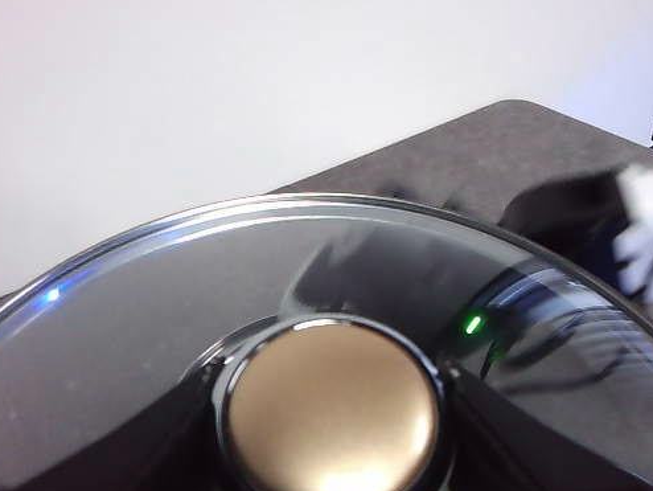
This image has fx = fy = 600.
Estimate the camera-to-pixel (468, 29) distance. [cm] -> 108.3 cm
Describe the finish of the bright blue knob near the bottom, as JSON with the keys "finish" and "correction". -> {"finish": "shiny, metallic", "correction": "The knob is gold or bronze, not bright blue."}
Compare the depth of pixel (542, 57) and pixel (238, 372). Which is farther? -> pixel (542, 57)
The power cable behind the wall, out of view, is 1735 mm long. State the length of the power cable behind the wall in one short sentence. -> The power cable is 1735 mm long.
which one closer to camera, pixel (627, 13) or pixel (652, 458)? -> pixel (652, 458)
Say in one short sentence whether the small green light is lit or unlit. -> The small green light is lit.
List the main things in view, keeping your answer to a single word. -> Lid
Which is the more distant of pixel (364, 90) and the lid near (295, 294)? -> pixel (364, 90)
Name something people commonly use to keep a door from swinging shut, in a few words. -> A rubber door wedge
